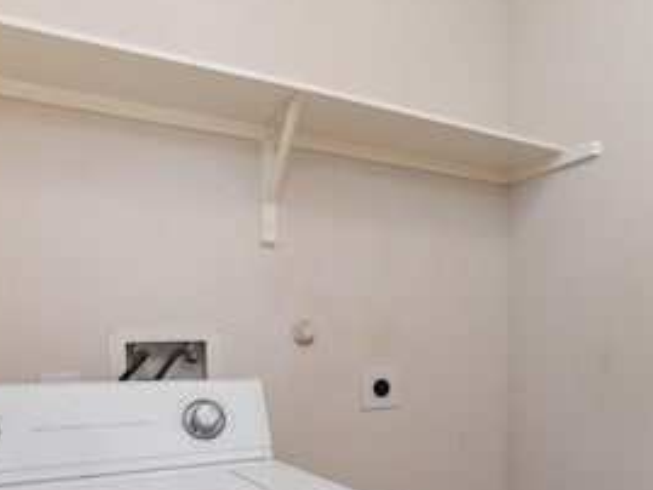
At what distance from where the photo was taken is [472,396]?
1.90m

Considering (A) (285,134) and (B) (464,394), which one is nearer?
(A) (285,134)

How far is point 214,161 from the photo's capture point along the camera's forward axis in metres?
1.72

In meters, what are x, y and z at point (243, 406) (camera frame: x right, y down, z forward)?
(-0.17, 0.36, 1.27)

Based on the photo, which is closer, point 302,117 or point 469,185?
point 302,117

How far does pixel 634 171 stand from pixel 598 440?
0.77 meters

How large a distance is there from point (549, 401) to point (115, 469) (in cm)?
128

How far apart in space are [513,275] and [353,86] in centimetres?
81

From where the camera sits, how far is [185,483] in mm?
1047

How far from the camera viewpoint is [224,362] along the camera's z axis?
1624 millimetres

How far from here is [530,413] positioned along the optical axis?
1832mm

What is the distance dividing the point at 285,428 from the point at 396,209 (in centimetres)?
76

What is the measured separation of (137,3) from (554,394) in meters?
1.59

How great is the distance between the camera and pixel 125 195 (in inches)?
64.1

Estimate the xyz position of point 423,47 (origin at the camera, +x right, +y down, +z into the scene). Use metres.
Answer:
(0.35, -0.63, 2.04)

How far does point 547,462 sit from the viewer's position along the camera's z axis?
1725 millimetres

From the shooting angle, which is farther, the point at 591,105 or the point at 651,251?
the point at 591,105

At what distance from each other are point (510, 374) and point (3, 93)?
1.61 m

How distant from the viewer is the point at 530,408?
1.83m

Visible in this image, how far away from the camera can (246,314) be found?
1680 mm

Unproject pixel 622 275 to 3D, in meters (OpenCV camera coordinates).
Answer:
(0.84, 0.08, 1.53)
